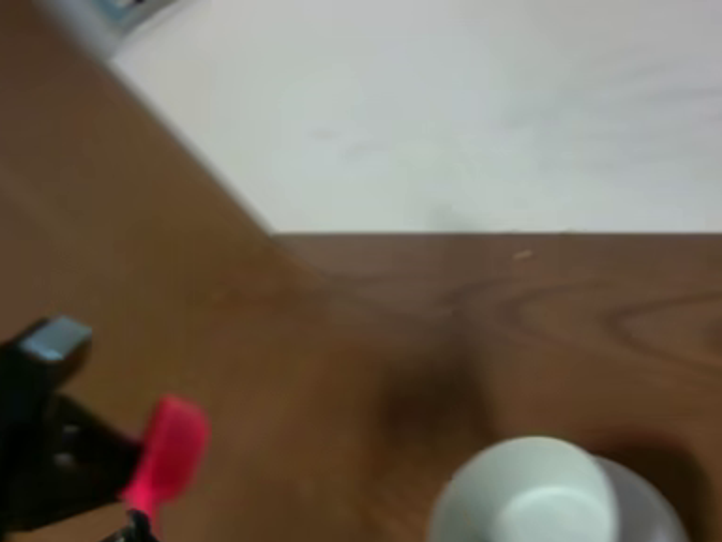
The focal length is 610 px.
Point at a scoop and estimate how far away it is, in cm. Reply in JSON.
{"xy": [175, 434], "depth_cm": 36.9}
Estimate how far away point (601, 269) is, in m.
0.576
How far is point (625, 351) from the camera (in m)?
0.500
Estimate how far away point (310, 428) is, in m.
0.654
